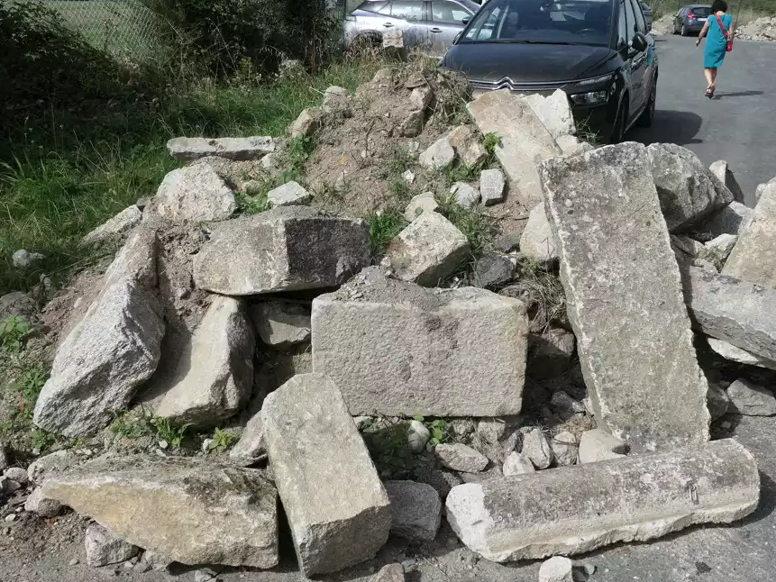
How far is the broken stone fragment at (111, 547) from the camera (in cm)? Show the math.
Edges: (84, 547), (138, 548)
Actual size ≈ 22.2 cm
Size in the image = √((138 − 84)² + (548 − 547)²) = 54 px
Focal length ≈ 810 px
Depth = focal length × actual size ÷ size in the image = 810 × 22.2 ÷ 54 = 333.0 cm
